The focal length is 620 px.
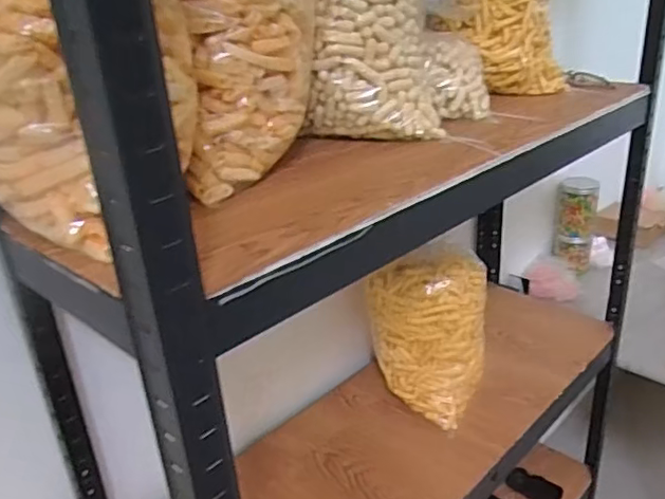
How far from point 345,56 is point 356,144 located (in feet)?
0.349

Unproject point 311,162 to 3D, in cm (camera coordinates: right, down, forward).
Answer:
(-2.3, -9.7, 68.4)

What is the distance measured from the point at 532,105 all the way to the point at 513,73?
0.057 m

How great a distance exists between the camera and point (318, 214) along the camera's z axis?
53.4cm

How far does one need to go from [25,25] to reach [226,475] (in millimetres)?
357

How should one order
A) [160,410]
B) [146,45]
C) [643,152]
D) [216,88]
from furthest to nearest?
1. [643,152]
2. [216,88]
3. [160,410]
4. [146,45]

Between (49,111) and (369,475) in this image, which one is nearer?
(49,111)

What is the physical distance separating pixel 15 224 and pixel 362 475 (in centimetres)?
56.9

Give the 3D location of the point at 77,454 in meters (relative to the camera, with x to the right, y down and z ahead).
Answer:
(-0.285, 0.229, 0.704)

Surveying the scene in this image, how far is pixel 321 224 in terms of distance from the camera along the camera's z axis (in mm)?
513

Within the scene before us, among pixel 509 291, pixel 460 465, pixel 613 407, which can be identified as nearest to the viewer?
pixel 460 465

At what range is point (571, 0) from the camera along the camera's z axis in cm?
136.6

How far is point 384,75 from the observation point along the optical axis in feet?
2.300

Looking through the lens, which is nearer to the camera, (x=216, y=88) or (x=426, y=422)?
(x=216, y=88)

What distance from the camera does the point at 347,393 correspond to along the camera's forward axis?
1.033m

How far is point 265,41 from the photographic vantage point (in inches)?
23.37

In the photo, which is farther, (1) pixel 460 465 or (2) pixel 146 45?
(1) pixel 460 465

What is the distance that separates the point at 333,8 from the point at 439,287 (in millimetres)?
407

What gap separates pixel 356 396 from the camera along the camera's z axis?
1.022 meters

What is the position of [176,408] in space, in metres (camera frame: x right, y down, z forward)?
(-0.108, 0.110, 0.430)

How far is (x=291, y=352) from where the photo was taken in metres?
1.029

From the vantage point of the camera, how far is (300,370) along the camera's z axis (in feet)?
3.404

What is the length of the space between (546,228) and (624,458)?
829 millimetres
